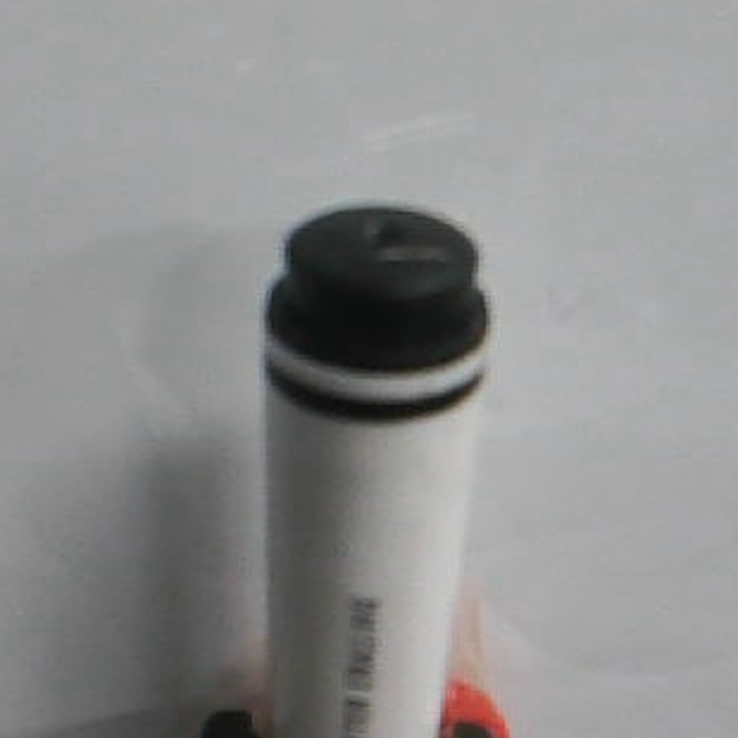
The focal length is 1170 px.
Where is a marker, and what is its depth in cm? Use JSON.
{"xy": [379, 310], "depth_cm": 7.4}
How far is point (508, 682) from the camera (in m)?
0.149
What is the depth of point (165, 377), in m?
0.116
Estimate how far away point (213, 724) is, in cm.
10.9
